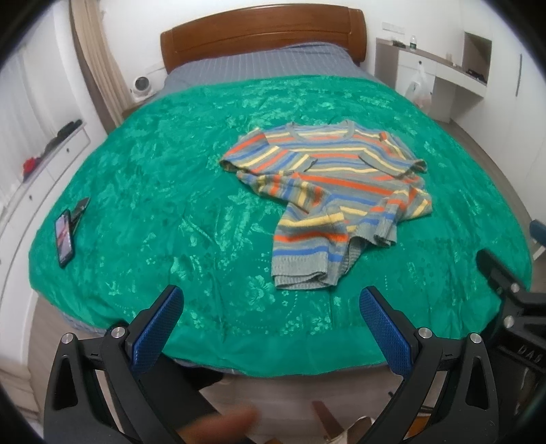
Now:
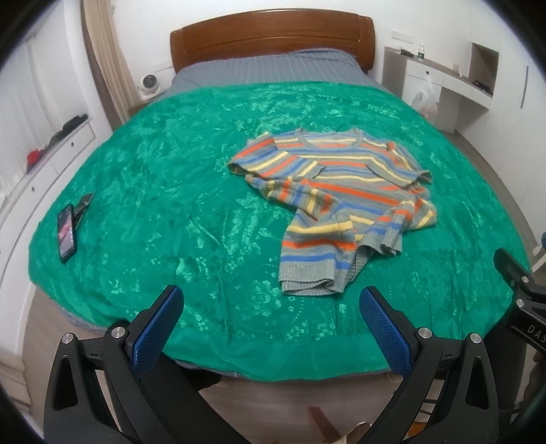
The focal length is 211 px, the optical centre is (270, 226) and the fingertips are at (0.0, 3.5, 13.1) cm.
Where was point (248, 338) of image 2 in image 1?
[243, 335]
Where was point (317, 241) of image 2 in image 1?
[309, 234]
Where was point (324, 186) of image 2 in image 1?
[315, 179]
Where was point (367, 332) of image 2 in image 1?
[363, 325]
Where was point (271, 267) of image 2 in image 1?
[264, 262]
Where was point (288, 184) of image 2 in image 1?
[278, 179]
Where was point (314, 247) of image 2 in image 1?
[306, 240]
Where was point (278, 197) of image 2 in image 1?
[269, 191]
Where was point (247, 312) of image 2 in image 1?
[241, 308]
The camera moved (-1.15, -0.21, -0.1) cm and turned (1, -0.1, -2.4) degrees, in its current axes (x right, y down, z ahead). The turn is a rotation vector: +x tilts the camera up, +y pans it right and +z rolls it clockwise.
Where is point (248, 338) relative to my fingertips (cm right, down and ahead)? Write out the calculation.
Same point in image 1: (243, 335)
Lens distortion: large, but it has little effect on this depth
With the camera's turn undone = (243, 335) rotated by (-1, 0.1, 2.4) degrees = (238, 338)
Shift in x = 238 − 248 = -10 px
Pixels from centre = 238 − 270 = -32 px
Depth = (focal length × move right − pixels from centre × move ahead) / shift = (211 × (-1.15) − (-32) × (-0.1)) / (-10) = (-242.65 − 3.2) / (-10) = -245.85 / (-10) = 24.6 cm
Right of the camera ≈ -2.9 cm
Down from the camera ≈ 14.6 cm
From the fingertips = (right, down, depth) − fingertips = (-2.9, 14.6, 24.6) − (0.0, 3.5, 13.1) = (-2.9, 11.1, 11.5) cm
If I closed now, would that point be between the fingertips? no
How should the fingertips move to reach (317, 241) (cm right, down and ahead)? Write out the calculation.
Same point in image 1: (309, 234)
Lens distortion: small
With the camera's turn undone = (309, 234) rotated by (-1, 0.1, 2.4) degrees = (309, 239)
Shift in x = 309 − 317 = -8 px, too small to triangulate
Estimated depth ≈ 27.1 cm
Right of the camera ≈ 6.2 cm
Down from the camera ≈ 1.9 cm
From the fingertips = (right, down, depth) − fingertips = (6.2, 1.9, 27.1) − (0.0, 3.5, 13.1) = (6.2, -1.6, 14.0) cm
If I closed now, would that point be between the fingertips? no
